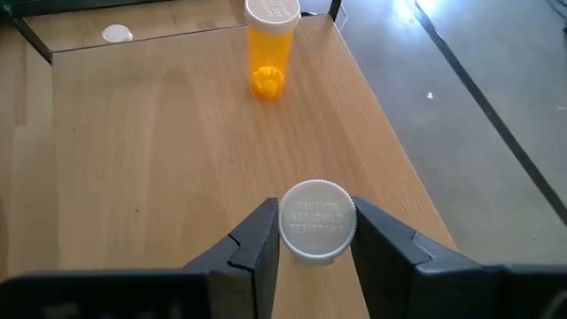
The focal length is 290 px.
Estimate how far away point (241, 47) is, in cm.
19.8
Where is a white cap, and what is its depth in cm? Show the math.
Pixel: (317, 211)
Opposite edges: (317, 180), (317, 264)
Size in pixels = 264 - 180 = 84 px
True size ≈ 2.7 cm
Distance = focal length * true size / size in pixels = 290 * 2.7 / 84 = 9.3 cm
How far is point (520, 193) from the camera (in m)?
1.32
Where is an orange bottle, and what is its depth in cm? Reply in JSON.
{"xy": [272, 16], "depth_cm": 13.0}
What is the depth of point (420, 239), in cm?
7.1
